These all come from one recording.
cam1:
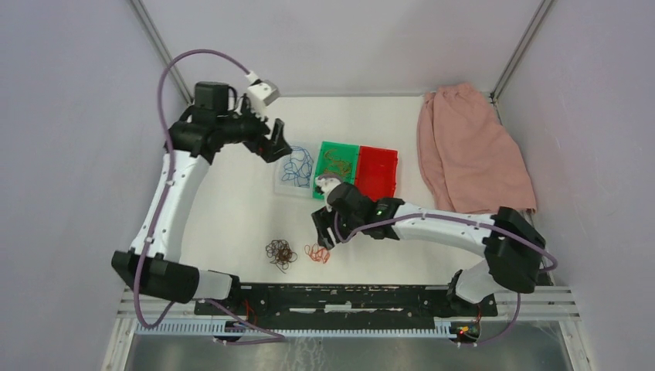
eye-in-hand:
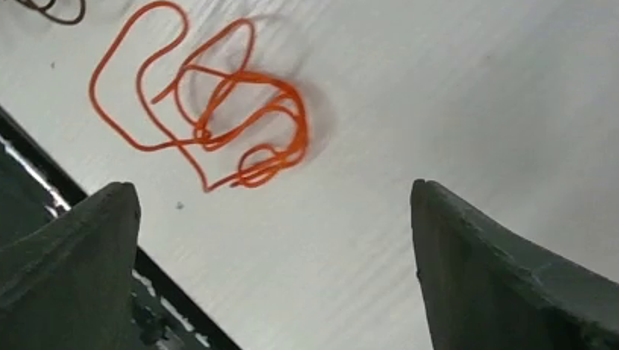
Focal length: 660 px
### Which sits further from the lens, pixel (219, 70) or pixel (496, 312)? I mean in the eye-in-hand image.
pixel (219, 70)

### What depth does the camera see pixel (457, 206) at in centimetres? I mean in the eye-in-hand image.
12.5

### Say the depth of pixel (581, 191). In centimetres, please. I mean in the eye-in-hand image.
21.8

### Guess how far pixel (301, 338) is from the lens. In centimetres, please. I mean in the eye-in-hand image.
26.5

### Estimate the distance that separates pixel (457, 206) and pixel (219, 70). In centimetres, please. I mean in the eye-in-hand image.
13.5

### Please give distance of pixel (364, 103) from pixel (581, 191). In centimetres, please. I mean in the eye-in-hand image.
7.6

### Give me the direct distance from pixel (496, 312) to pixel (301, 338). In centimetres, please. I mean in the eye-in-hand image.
17.8

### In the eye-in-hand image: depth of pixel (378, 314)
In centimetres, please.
25.2

